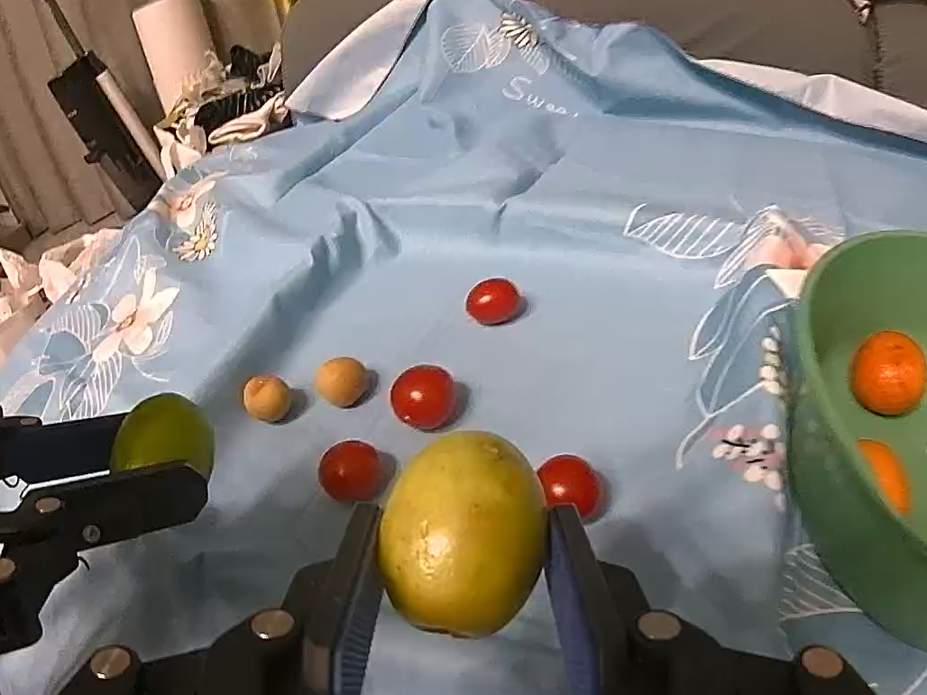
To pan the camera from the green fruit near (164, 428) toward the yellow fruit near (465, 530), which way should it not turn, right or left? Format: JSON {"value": "left"}
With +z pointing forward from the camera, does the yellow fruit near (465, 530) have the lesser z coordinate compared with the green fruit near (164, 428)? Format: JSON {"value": "yes"}
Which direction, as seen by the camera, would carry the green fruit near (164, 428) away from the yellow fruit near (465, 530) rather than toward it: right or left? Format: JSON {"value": "left"}
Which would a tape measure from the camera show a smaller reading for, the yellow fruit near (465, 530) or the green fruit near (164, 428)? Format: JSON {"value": "the yellow fruit"}
